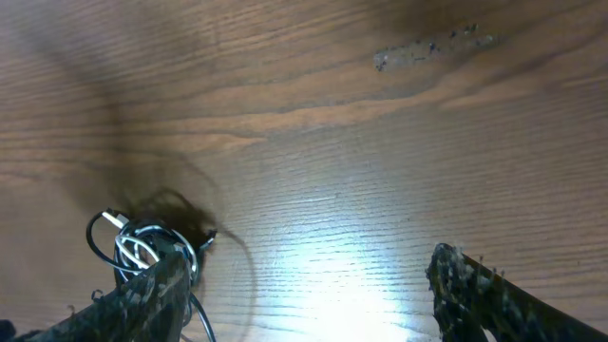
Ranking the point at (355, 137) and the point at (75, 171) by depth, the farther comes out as the point at (75, 171).
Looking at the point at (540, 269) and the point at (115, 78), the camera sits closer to the point at (540, 269).
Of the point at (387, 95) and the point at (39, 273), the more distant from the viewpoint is the point at (39, 273).
